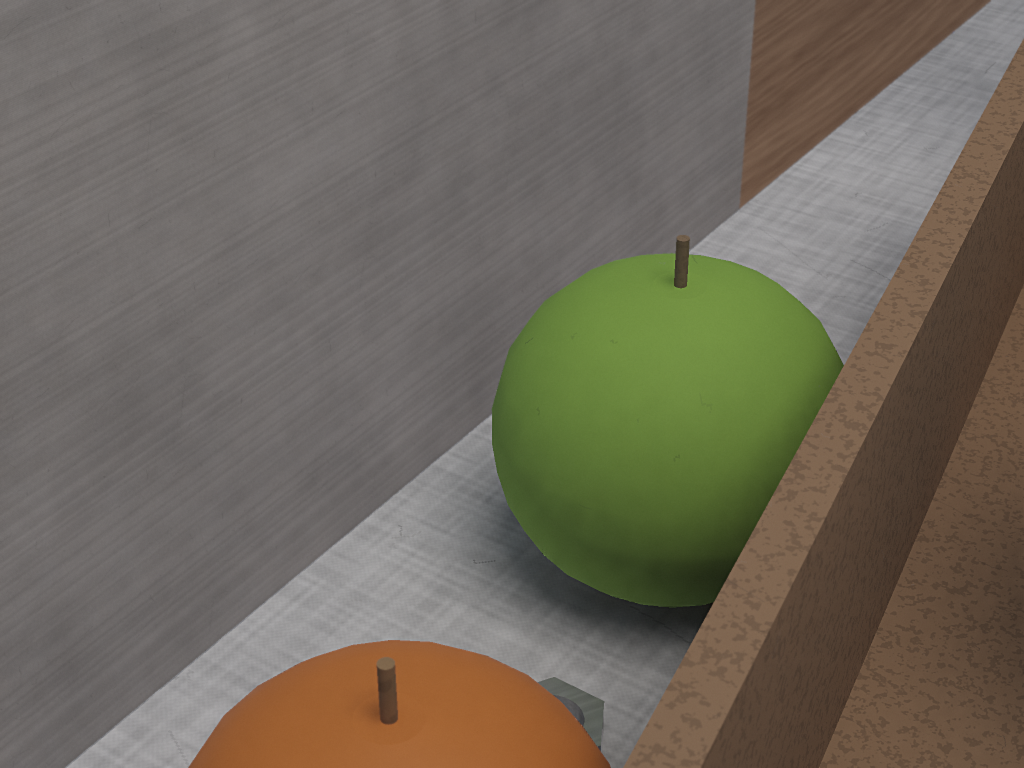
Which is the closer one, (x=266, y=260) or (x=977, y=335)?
(x=977, y=335)

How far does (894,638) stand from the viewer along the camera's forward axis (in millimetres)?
344

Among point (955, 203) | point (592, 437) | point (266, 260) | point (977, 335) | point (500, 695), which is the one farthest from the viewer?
point (266, 260)

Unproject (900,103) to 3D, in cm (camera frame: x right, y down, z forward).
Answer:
(12.4, -8.9, 55.7)

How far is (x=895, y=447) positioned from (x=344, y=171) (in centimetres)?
39.1

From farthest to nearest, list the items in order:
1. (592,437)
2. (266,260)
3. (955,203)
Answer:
(266,260)
(955,203)
(592,437)

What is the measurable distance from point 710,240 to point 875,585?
17.4 cm

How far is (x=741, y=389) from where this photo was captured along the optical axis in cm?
31.8

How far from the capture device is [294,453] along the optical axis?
69.8 cm

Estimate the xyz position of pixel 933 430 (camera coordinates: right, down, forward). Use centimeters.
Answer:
(8.6, 0.9, 35.4)

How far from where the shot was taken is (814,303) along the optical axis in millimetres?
455

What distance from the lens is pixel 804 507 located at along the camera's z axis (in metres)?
0.262

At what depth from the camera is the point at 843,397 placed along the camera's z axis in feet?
0.939

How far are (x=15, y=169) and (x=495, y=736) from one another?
34.2cm

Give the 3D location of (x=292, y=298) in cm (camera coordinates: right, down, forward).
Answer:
(-8.4, -3.3, 66.4)

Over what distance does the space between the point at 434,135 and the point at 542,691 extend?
18.75 inches

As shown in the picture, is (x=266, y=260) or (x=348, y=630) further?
(x=266, y=260)

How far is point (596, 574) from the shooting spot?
33.3 cm

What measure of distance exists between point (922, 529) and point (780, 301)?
7.0cm

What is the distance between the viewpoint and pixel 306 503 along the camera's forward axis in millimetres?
717

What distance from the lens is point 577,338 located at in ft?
1.074

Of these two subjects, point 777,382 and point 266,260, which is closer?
point 777,382

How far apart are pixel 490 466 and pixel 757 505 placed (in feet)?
0.300
